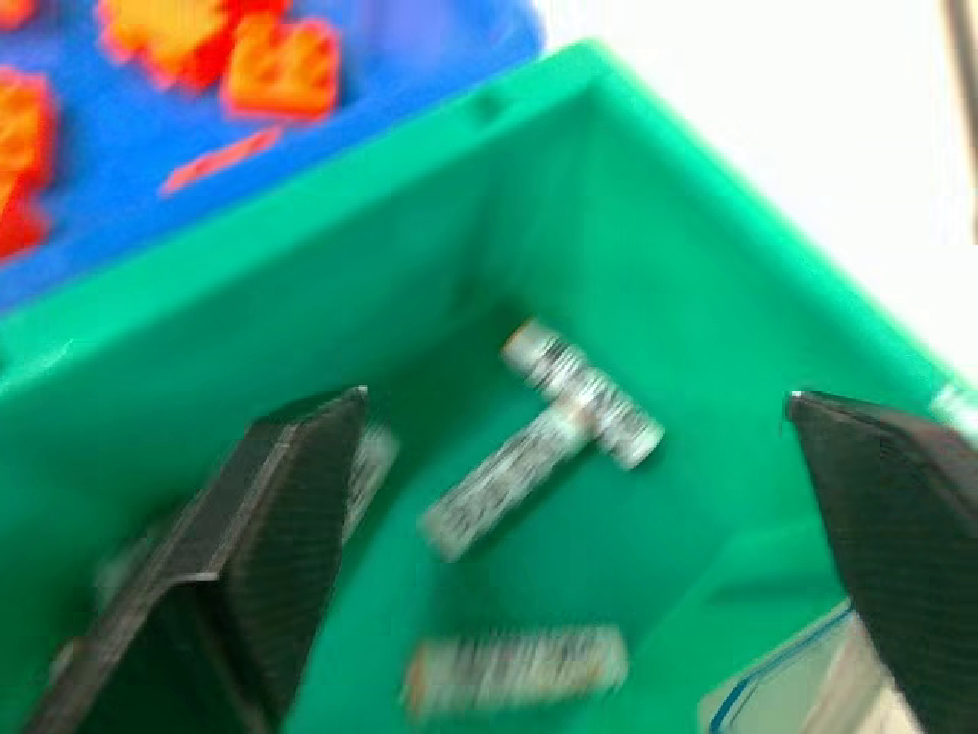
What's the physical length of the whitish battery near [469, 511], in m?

0.055 metres

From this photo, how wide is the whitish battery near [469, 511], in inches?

0.6 inches

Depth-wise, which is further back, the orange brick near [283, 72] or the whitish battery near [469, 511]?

the orange brick

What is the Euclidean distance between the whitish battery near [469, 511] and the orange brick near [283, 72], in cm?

14.9 centimetres

